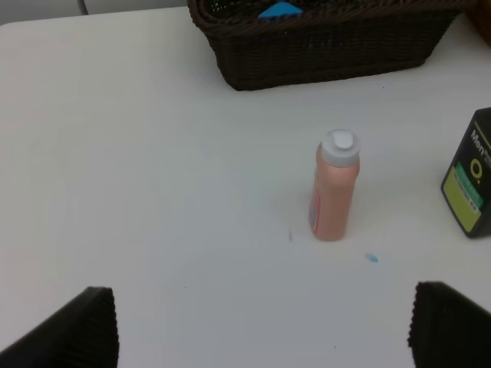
nearer item, the pink bottle at (336, 195) vs the dark basket: The pink bottle
required jaw opening for the pink bottle at (336, 195): 3 cm
